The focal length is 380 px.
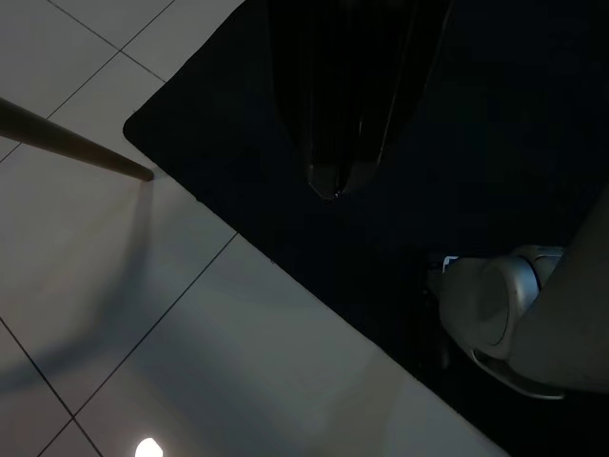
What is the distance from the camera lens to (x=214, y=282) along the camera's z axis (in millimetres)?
699

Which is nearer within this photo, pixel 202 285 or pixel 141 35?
pixel 202 285

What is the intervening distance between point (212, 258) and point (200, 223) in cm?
8.0

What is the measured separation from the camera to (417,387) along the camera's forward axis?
574 millimetres

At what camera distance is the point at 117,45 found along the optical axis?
0.893m

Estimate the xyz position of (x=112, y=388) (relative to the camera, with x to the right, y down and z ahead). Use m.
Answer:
(-0.350, 0.283, 0.678)

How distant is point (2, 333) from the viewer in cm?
73.7

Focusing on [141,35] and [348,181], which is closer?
[348,181]

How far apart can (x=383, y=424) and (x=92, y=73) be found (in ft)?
3.143

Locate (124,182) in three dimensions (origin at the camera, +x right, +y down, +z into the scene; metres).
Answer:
(-0.373, -0.105, 0.772)

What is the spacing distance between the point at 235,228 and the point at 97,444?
0.446 metres

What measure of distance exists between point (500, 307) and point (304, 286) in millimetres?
391

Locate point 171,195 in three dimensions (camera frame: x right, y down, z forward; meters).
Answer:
(-0.268, -0.075, 0.754)

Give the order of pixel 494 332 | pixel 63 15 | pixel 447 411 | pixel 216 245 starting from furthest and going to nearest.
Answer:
pixel 63 15, pixel 216 245, pixel 447 411, pixel 494 332

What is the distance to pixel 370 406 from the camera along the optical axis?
580mm

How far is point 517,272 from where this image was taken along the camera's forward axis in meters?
0.283

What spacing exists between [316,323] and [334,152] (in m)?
0.585

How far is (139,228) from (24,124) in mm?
301

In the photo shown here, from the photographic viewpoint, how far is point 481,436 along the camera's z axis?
0.541 metres

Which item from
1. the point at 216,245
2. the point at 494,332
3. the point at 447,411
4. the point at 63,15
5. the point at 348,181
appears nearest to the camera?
the point at 348,181

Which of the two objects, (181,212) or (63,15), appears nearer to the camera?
(181,212)

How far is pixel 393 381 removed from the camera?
584 mm

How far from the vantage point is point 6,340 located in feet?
2.403
